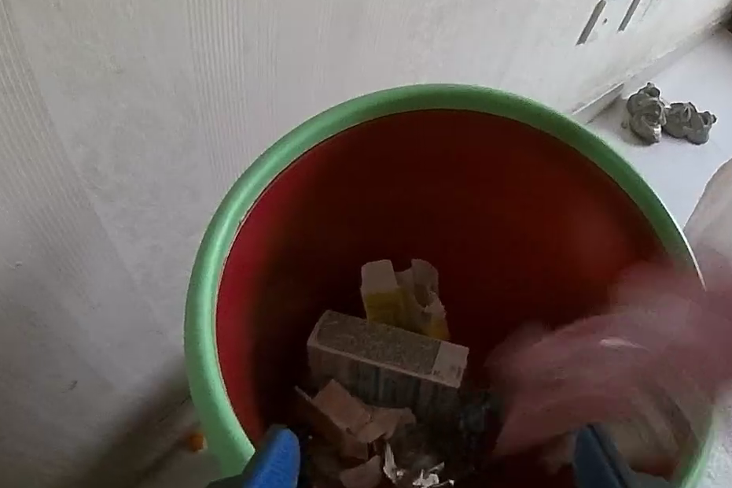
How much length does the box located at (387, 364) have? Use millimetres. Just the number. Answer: 108
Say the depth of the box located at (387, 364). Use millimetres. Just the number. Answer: 323
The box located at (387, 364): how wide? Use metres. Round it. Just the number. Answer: 0.06
